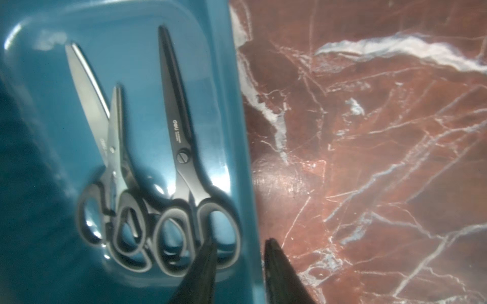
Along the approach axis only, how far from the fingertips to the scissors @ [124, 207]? 3.7 centimetres
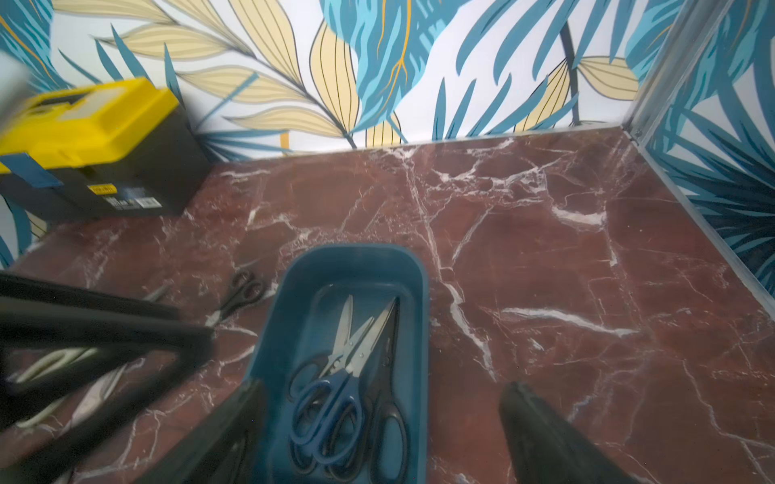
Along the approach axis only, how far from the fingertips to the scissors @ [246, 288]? 25.7 centimetres
